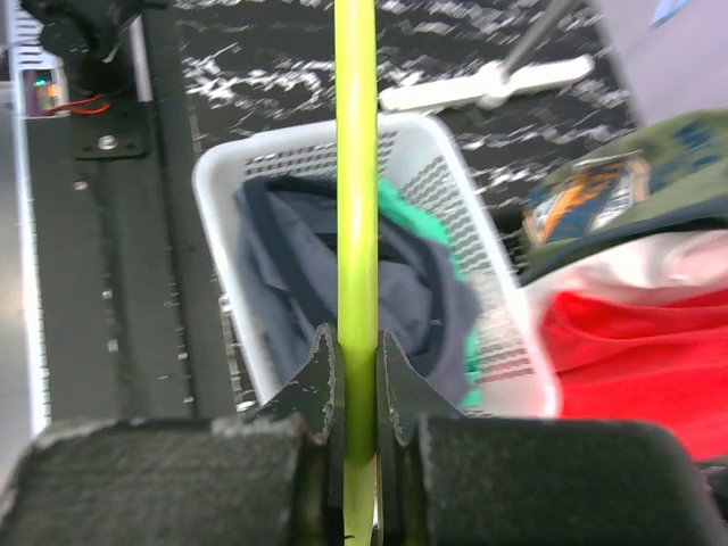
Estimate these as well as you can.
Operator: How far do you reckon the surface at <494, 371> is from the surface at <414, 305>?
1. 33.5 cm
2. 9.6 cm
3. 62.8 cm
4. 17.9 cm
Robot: 4
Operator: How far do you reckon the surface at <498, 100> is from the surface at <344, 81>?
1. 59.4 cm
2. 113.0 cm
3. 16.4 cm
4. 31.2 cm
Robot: 1
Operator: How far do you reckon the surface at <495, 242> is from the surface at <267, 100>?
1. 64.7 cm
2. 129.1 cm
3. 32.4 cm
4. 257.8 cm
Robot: 3
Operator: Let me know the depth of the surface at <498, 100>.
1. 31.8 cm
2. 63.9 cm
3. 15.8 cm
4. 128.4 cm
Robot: 2
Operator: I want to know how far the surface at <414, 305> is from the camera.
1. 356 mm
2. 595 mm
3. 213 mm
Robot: 1
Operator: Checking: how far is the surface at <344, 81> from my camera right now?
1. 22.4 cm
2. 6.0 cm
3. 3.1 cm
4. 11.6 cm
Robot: 4
